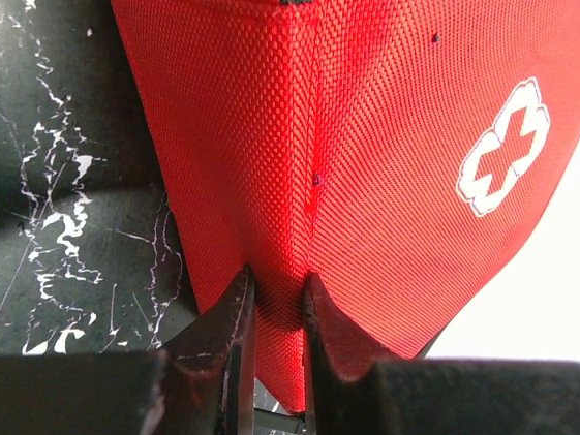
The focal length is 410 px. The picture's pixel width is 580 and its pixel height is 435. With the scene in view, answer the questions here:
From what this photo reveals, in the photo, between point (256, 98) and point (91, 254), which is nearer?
point (256, 98)

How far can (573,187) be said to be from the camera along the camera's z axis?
0.503 meters

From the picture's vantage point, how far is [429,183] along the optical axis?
16.3 cm

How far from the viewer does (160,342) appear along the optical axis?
21.5 centimetres

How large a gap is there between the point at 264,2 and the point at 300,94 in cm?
2.2

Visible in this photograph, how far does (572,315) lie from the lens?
1.791 ft

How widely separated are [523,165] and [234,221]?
15.7 centimetres

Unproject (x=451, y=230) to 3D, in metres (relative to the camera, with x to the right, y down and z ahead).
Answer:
(0.077, 0.006, 0.193)

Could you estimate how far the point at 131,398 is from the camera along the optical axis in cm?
3.2

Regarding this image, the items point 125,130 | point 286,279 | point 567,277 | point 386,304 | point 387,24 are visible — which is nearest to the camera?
point 387,24

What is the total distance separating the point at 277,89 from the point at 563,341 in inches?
24.87

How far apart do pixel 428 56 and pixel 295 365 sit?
12.1 cm

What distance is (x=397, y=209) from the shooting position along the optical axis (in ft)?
0.517

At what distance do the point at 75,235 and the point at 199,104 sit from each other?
7.8 centimetres

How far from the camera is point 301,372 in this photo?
0.164 meters

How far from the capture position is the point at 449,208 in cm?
18.2

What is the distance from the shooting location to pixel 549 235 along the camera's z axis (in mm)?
528

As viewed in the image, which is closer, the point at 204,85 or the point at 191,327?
the point at 191,327

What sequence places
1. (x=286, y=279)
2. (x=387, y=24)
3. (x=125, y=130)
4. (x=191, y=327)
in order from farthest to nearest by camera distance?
1. (x=125, y=130)
2. (x=286, y=279)
3. (x=387, y=24)
4. (x=191, y=327)

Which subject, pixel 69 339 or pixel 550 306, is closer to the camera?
pixel 69 339

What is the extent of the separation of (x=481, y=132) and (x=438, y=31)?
6.0cm

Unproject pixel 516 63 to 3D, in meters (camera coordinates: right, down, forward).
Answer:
(0.089, -0.060, 0.159)

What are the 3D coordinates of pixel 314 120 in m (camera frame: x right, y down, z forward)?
(0.006, -0.025, 0.107)
